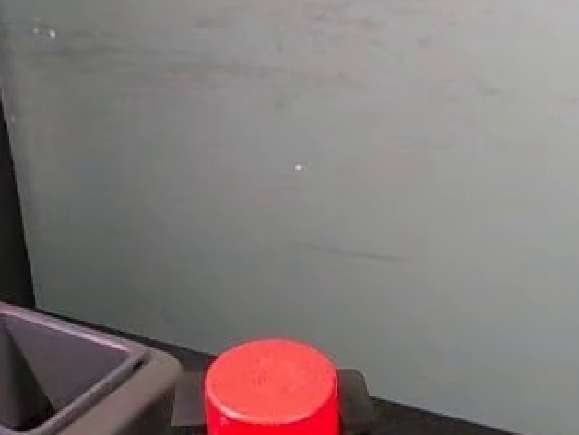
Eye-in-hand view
Checking: how far is the spot at pixel (332, 220) from my camera right now? Report lengths in cm. Digits only. -> 79.5
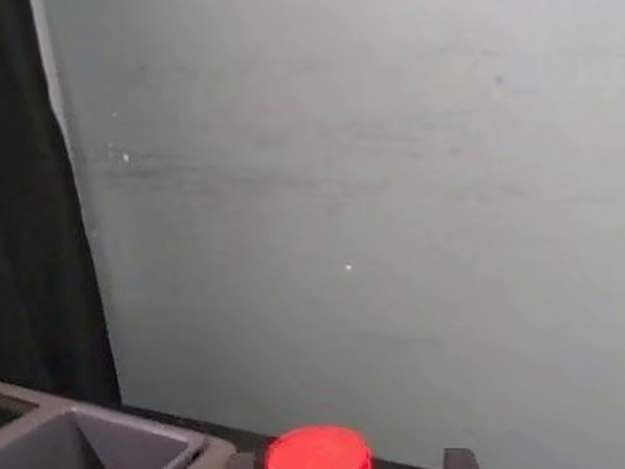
Checking: how far is the spot at pixel (103, 15) from my camera right now? Report lengths in cm. Digits only. -> 82.0
